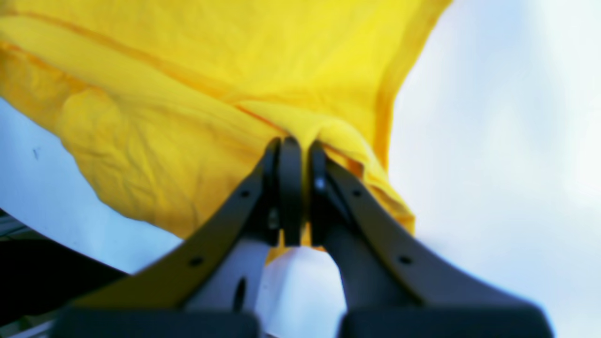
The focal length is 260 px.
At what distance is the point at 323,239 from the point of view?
3.94 inches

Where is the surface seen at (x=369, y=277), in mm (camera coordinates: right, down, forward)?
(17, 27, 65)

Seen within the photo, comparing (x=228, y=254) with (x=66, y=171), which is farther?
(x=66, y=171)

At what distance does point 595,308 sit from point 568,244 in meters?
0.033

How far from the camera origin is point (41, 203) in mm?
295

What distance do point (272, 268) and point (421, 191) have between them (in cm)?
11.5

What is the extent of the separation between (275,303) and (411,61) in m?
0.184

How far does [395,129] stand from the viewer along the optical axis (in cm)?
15.3

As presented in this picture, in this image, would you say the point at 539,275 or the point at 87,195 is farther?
the point at 87,195

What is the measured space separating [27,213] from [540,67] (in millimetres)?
501

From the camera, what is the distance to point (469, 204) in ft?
0.466

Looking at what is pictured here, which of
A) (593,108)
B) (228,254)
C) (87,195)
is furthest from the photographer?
(87,195)

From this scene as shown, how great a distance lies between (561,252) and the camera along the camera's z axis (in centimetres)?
12.7

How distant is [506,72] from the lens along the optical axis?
0.131 metres

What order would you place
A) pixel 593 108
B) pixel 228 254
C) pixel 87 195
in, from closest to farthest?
1. pixel 228 254
2. pixel 593 108
3. pixel 87 195

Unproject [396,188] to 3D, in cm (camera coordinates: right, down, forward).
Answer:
(5.8, 1.1, 15.5)

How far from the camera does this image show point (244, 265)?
0.239 feet

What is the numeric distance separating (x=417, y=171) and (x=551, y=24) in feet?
0.309

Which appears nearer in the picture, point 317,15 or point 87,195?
point 317,15

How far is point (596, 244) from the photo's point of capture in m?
0.121

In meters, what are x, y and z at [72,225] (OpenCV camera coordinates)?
(-0.248, 0.061, 0.275)

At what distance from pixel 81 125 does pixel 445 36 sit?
0.264 metres

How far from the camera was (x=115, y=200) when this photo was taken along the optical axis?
0.204 m
